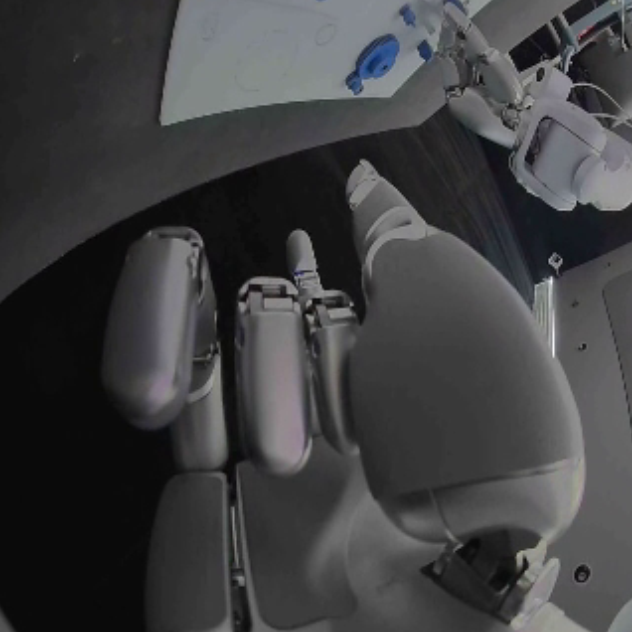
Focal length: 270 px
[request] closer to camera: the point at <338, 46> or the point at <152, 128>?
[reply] The point at <152, 128>
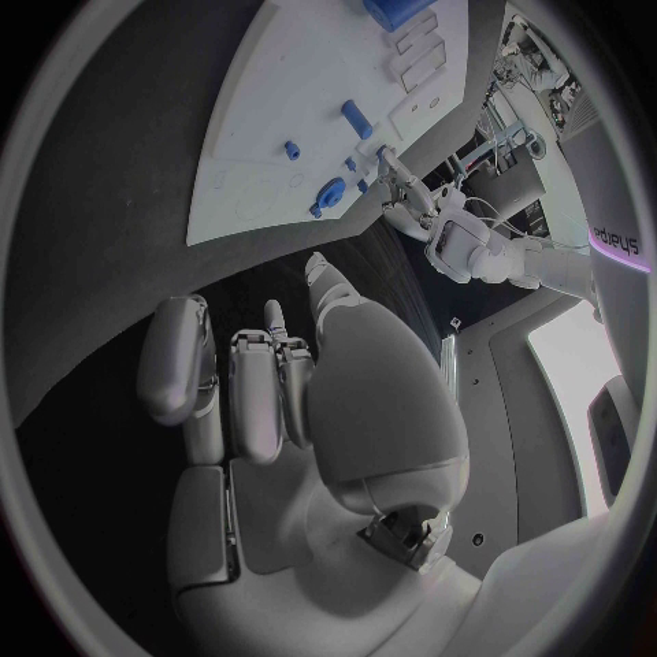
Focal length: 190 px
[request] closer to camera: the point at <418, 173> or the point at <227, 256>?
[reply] The point at <227, 256>
